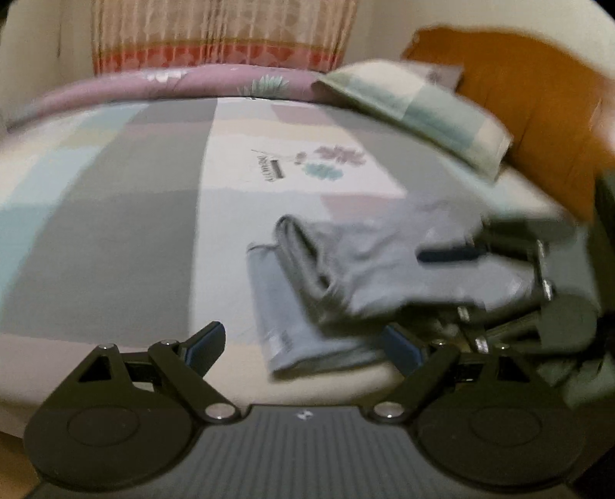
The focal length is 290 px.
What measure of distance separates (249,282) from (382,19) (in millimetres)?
2836

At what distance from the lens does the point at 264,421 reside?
0.06 metres

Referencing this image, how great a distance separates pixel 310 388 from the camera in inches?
8.00

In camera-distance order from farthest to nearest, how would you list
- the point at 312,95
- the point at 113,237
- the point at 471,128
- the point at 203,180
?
1. the point at 312,95
2. the point at 471,128
3. the point at 203,180
4. the point at 113,237

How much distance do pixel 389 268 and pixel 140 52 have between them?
8.622ft

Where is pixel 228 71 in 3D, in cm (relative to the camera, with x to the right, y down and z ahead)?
(-28.1, -63.9, 85.4)

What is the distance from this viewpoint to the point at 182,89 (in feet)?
2.62

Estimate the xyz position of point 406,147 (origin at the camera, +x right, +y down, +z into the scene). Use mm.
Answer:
(271, -284, 722)

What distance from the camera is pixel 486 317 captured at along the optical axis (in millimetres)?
151

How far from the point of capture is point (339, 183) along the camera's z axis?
1.539ft

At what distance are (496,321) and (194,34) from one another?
2642 millimetres

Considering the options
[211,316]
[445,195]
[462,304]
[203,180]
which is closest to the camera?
[462,304]

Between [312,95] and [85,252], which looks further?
[312,95]

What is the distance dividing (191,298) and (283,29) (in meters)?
2.58

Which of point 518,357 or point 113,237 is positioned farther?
point 113,237

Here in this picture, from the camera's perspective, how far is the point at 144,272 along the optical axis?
0.25 m

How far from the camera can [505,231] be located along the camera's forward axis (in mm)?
194

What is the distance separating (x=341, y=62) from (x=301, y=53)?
0.39 m

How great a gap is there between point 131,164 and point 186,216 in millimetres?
209

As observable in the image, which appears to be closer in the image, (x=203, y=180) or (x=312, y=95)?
(x=203, y=180)

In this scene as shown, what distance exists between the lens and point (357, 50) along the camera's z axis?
223.2 centimetres

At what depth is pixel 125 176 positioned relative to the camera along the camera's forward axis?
381 mm

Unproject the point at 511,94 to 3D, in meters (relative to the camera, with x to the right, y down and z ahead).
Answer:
(0.882, -0.679, 0.862)
